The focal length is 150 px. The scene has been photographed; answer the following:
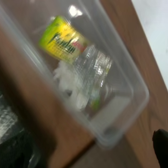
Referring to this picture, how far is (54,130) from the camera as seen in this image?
302 mm

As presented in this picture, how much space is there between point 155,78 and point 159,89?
40 millimetres

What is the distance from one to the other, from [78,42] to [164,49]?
10.71 inches

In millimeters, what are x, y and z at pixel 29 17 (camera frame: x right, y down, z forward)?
(-100, -122, 282)

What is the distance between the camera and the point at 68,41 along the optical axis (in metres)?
0.252

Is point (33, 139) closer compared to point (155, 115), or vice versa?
point (33, 139)

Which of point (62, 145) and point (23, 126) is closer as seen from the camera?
point (23, 126)

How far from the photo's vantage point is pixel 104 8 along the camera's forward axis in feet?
1.183

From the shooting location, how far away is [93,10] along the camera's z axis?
336 mm

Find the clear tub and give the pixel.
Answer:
[139, 93]

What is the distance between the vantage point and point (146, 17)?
394 mm

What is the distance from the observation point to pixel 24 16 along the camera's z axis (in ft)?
0.915

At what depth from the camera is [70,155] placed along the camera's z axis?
31.6 centimetres

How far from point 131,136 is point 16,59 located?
1.082ft

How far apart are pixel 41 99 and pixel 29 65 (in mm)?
66

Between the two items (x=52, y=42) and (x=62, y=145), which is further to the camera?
(x=62, y=145)

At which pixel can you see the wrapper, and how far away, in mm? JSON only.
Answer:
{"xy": [63, 44], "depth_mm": 251}

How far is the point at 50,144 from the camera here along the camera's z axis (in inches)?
11.71

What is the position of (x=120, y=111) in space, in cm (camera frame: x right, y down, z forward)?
(7.7, 5.9, 31.9)
